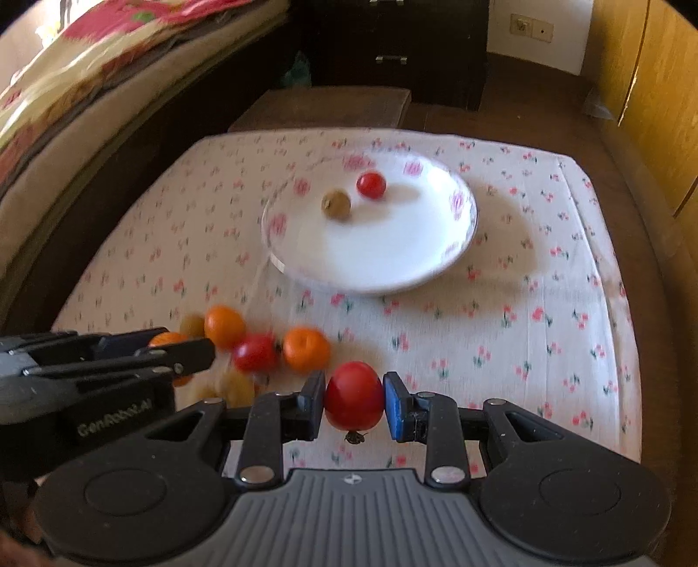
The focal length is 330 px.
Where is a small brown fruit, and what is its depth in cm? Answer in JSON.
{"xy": [335, 205], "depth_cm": 28.4}
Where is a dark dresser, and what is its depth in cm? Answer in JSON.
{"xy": [427, 48], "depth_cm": 70.4}
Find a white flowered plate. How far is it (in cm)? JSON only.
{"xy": [398, 240], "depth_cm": 27.8}
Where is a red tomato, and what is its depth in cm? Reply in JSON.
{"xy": [354, 398], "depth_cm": 12.3}
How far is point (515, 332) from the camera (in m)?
0.225
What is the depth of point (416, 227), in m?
0.284
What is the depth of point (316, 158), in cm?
37.6
